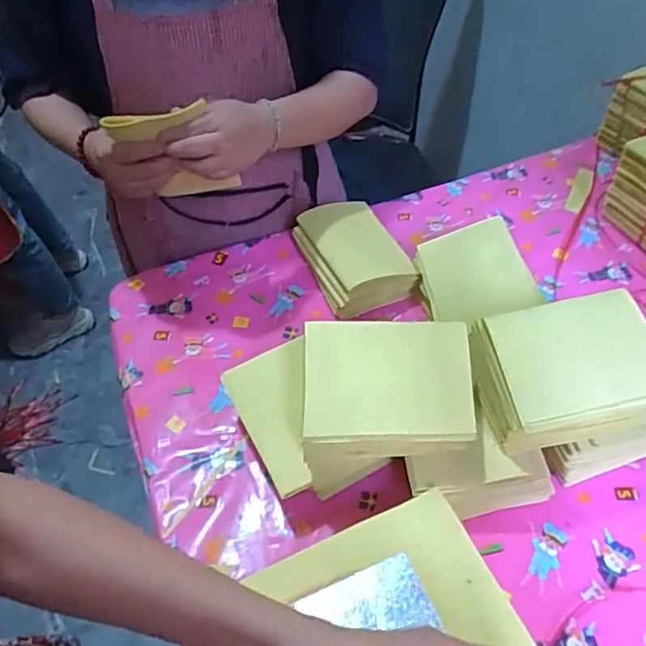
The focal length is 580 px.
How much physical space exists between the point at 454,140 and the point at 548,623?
4.637ft

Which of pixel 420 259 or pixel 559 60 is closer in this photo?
pixel 420 259

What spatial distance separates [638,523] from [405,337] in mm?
323

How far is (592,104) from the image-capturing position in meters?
1.62

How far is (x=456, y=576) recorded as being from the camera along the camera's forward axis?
517 millimetres

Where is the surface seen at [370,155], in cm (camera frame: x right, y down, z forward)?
(12.4, -43.8, 152.8)

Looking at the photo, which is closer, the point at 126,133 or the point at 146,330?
the point at 126,133

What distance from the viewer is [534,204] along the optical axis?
36.27 inches

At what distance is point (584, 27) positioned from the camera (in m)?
1.51

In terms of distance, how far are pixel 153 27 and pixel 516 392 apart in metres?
0.60

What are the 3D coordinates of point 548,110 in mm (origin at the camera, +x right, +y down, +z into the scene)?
(639, -602, 1655)

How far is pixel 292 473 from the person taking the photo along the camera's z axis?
23.26 inches

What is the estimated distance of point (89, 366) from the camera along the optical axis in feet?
5.69

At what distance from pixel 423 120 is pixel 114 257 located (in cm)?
104.1

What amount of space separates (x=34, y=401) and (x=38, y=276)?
365 mm

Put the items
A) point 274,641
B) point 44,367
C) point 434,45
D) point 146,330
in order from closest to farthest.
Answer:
point 274,641 < point 146,330 < point 434,45 < point 44,367

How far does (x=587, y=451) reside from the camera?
60.4 cm

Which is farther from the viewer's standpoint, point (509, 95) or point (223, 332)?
point (509, 95)

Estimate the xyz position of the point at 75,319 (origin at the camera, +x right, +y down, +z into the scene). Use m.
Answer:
(-0.727, -0.011, 1.717)

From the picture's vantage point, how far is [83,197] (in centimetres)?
218.5

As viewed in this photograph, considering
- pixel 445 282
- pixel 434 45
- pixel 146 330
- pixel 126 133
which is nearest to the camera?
pixel 126 133

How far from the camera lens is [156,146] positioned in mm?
652

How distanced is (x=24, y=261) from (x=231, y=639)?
4.676 feet
